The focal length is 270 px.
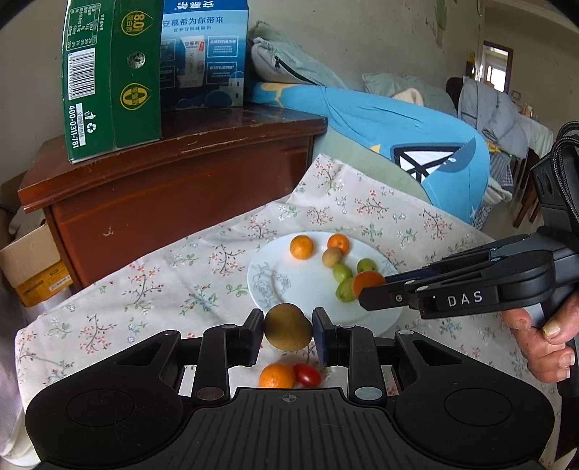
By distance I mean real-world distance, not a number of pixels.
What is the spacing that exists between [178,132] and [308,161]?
0.270 m

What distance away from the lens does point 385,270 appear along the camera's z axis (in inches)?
14.41

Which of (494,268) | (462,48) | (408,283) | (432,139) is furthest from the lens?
(462,48)

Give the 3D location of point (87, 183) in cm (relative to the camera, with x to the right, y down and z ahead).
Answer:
(-21.9, -7.2, 22.5)

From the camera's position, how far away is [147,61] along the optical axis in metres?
0.205

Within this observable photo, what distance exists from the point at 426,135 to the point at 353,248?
0.690 feet

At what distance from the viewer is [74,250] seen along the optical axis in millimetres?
256

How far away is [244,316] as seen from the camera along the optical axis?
30.0 centimetres

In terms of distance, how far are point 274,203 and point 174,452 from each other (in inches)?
18.12

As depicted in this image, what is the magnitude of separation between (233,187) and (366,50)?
3.510ft

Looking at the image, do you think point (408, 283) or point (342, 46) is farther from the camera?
point (342, 46)

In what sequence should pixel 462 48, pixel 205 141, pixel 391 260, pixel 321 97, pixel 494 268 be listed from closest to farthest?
pixel 494 268 → pixel 205 141 → pixel 391 260 → pixel 321 97 → pixel 462 48

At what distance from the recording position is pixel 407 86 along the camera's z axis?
1.005 meters

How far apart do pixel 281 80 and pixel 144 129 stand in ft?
1.246

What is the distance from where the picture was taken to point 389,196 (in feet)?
1.361

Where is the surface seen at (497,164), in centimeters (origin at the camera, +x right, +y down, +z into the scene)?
(129.6, -53.7, 126.6)

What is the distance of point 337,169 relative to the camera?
0.463m

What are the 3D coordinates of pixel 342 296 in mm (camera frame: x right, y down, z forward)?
(62, 56, 316)

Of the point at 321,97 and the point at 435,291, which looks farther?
the point at 321,97

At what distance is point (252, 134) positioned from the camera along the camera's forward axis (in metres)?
0.358

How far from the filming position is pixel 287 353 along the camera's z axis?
0.265m

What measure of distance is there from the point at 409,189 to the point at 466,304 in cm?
31.9
